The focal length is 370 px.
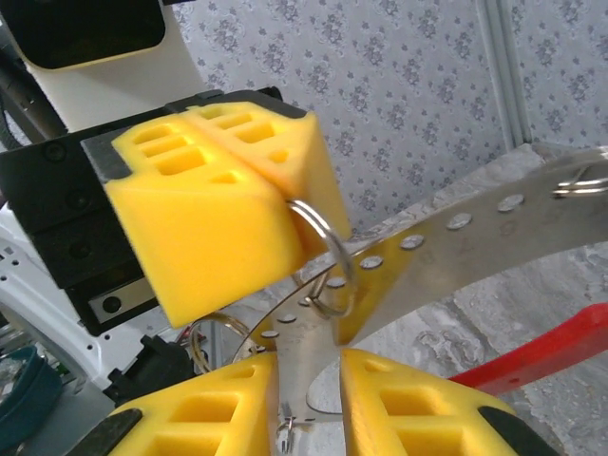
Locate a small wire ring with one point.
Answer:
(344,255)

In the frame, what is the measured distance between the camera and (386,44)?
0.682 meters

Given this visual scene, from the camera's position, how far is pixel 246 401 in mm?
68

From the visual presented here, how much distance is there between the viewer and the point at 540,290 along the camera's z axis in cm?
44.0

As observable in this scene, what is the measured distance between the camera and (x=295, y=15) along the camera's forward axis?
630 mm

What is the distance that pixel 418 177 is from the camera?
0.791m

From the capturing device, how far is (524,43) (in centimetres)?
68.6

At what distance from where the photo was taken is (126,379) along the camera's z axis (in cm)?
39.2

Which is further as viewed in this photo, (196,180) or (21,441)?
(21,441)

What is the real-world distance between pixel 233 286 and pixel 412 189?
773mm

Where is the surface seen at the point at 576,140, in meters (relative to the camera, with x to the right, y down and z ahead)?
(0.506, -0.165, 0.686)

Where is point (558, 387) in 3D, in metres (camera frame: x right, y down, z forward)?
(0.235, 0.148, 0.341)

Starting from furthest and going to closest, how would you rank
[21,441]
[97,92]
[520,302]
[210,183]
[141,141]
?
[21,441], [520,302], [97,92], [141,141], [210,183]

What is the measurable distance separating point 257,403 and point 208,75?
2.139 ft

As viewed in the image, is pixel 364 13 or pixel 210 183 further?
pixel 364 13

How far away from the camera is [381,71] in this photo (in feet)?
2.287

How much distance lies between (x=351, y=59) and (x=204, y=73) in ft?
0.864

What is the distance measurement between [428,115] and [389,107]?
90 millimetres
